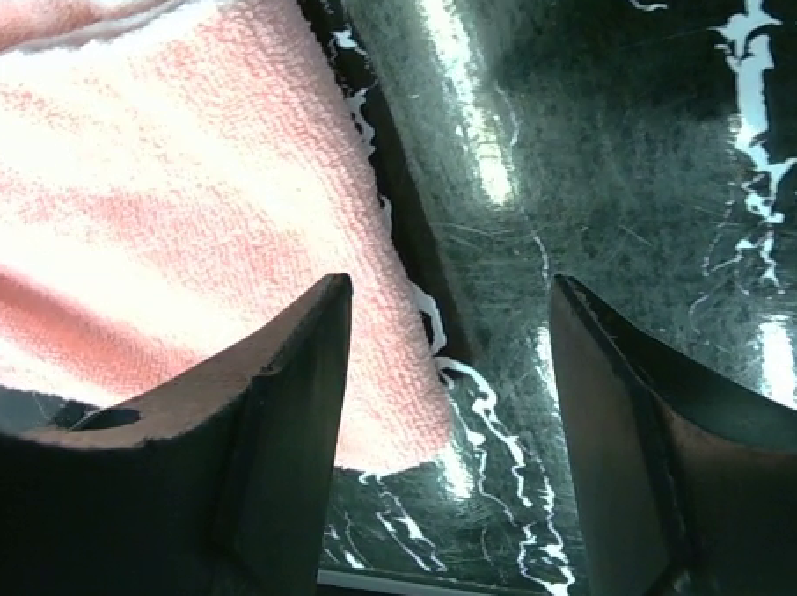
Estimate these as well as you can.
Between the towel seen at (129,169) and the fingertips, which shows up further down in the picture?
the fingertips

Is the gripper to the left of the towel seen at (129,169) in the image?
nope

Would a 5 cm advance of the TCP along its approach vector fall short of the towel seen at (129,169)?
yep

